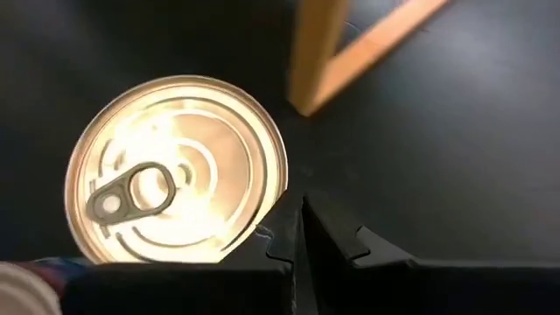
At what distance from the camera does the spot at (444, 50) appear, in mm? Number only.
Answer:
225
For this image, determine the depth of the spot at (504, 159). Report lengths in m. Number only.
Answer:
0.198
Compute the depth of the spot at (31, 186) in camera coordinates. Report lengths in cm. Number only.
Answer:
18.9
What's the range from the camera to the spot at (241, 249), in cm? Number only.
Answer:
6.3
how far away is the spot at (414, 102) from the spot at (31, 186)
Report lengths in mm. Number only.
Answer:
275
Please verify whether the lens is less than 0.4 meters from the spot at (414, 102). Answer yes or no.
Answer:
Yes
